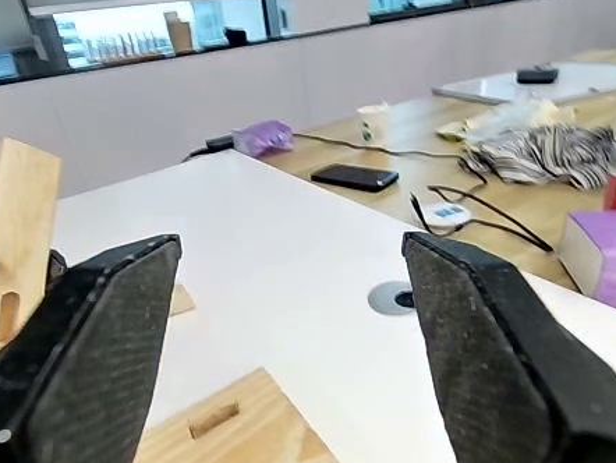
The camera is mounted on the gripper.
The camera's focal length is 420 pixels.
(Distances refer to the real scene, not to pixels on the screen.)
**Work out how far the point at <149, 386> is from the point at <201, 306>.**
I'd say 42.4 centimetres.

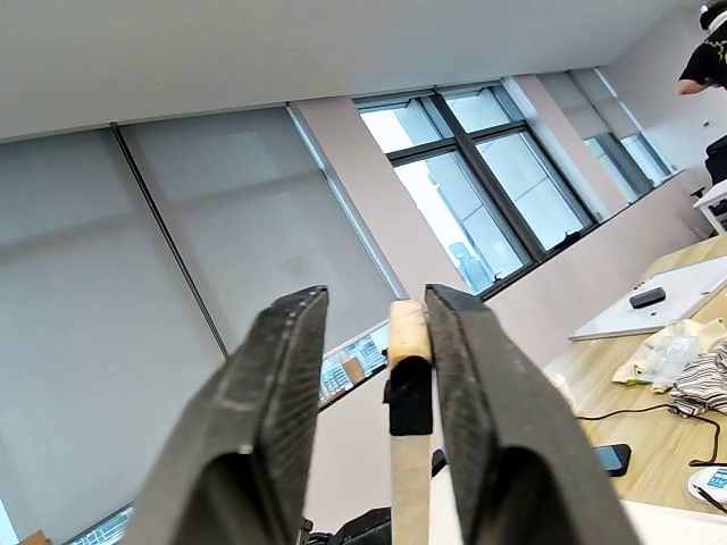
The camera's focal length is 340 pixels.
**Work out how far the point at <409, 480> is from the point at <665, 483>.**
I'd say 69.2 centimetres.

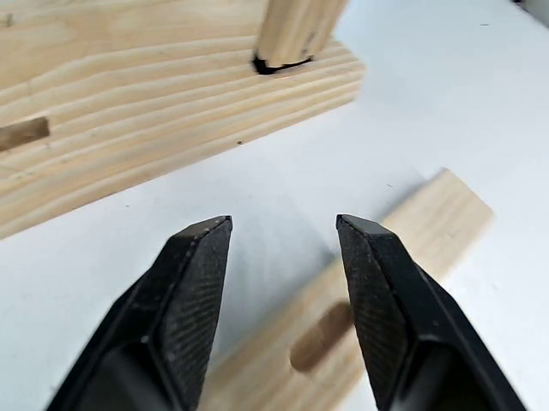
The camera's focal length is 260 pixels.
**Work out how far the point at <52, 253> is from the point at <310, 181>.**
I'd say 13.3 centimetres.

